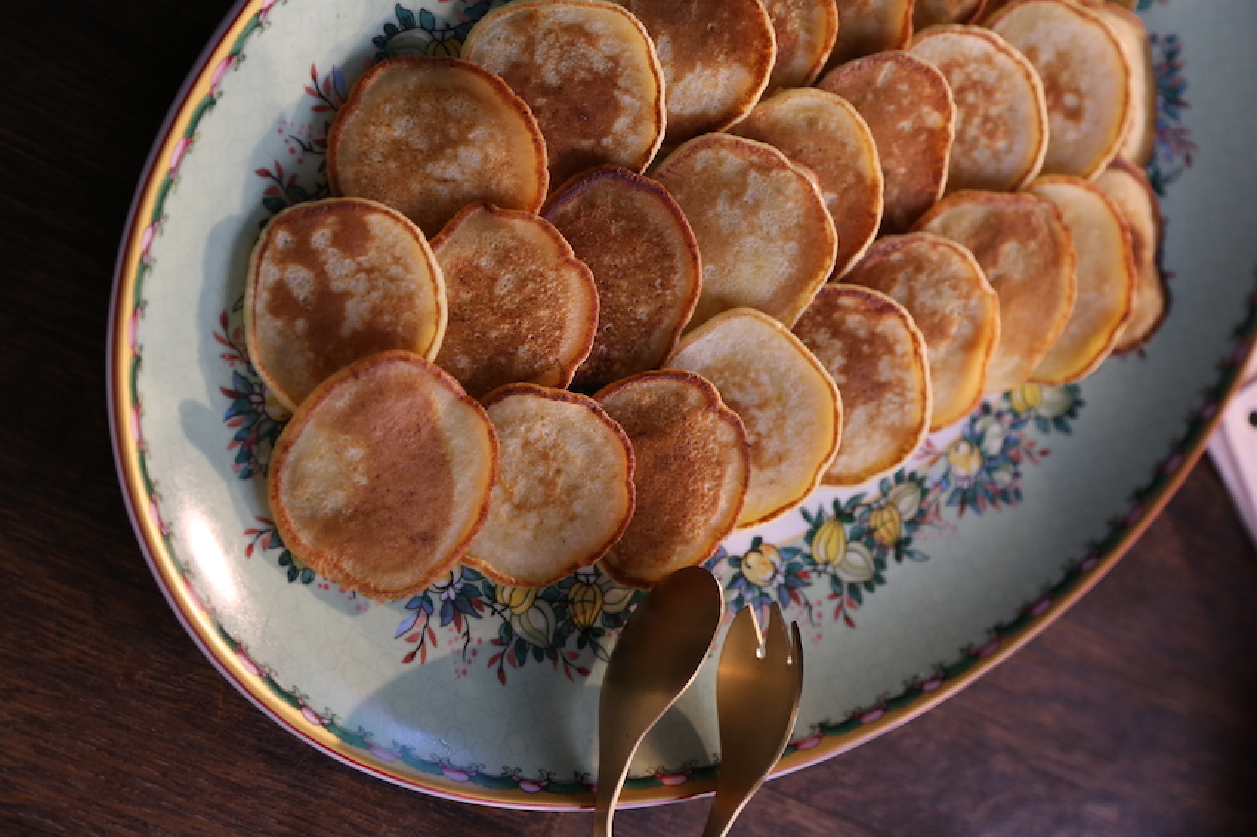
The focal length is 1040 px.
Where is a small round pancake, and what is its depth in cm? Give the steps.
Location: (382, 476)
Endpoints: (340, 583), (429, 364)
Apparent size = sqrt((429 - 340)**2 + (583 - 364)**2) = 236 px
Physical size ~ 7.4 cm
Depth = focal length * physical size / apparent size = 1040 * 7.4 / 236 = 32.6 cm
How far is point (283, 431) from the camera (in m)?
0.32
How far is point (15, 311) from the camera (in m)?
0.32
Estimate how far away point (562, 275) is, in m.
0.33
